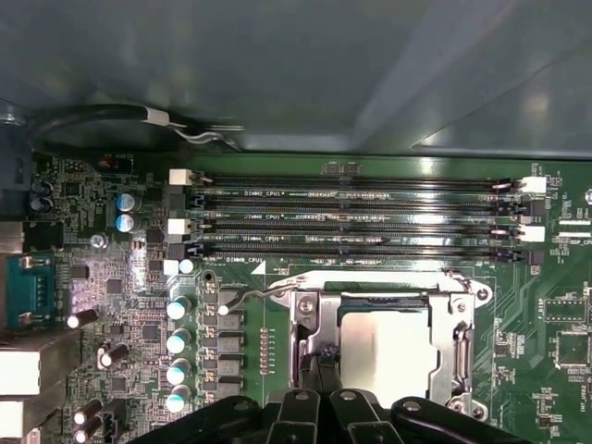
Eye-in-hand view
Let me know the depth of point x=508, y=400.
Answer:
roughly 17.1 cm
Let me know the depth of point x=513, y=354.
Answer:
roughly 17.1 cm
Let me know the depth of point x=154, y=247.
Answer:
roughly 16.7 cm
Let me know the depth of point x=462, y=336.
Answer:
roughly 16.4 cm
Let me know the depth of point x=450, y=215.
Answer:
roughly 16.7 cm
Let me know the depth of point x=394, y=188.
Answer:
roughly 16.6 cm
